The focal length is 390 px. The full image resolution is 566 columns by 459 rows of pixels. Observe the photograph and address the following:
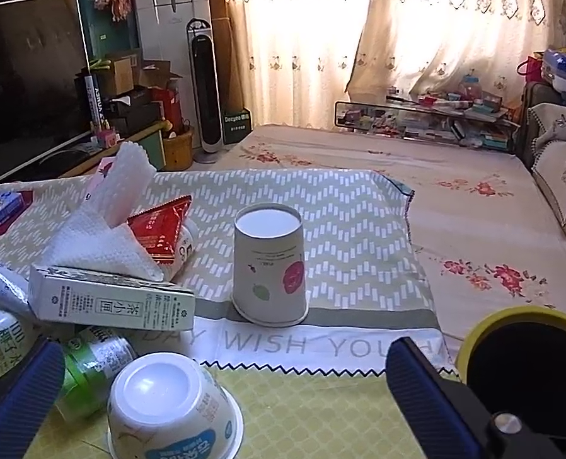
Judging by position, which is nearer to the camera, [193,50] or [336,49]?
[193,50]

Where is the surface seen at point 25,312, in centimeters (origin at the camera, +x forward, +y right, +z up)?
(24.0, -19.2, -6.4)

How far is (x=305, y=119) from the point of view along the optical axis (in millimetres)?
2891

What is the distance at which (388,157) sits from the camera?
2.086 m

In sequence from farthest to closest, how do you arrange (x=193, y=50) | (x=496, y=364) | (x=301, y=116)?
(x=301, y=116), (x=193, y=50), (x=496, y=364)

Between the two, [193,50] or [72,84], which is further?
[193,50]

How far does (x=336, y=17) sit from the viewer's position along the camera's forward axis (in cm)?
246.1

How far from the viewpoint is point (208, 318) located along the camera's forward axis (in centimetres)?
32.2

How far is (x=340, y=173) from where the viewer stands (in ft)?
1.695

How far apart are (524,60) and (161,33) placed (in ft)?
8.370

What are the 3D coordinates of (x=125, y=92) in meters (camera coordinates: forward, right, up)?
(2.051, -0.905, 0.822)

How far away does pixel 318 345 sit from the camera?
298mm

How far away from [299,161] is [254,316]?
1803 millimetres

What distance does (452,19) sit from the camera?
222.5cm

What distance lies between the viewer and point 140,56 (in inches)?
84.26

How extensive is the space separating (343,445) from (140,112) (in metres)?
2.224

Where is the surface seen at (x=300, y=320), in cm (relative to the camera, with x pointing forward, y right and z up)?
(31.9, 1.6, -7.6)

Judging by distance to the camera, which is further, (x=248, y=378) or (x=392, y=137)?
(x=392, y=137)

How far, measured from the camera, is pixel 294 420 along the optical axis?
23.9cm

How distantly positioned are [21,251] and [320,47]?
8.717 ft

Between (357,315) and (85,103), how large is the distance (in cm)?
210.8

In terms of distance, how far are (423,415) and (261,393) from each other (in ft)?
0.639

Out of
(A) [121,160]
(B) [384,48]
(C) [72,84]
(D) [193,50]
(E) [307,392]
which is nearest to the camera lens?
(E) [307,392]
